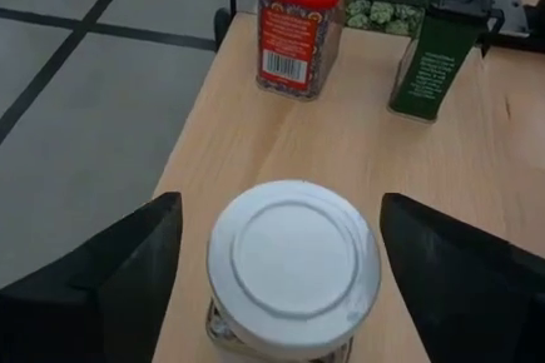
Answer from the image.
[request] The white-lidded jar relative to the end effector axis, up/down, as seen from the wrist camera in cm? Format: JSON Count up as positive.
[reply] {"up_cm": -0.6}
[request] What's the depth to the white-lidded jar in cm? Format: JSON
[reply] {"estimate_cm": 9.9}
